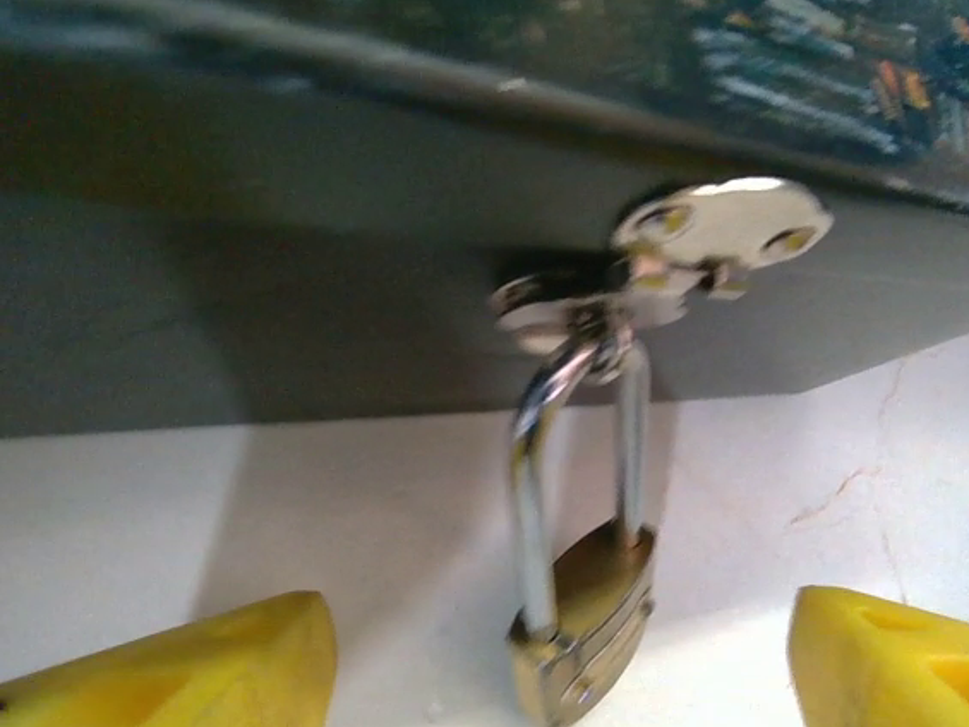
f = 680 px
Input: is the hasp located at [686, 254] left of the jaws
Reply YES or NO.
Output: NO
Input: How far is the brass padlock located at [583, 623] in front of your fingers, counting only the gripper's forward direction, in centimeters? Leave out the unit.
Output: 0.5
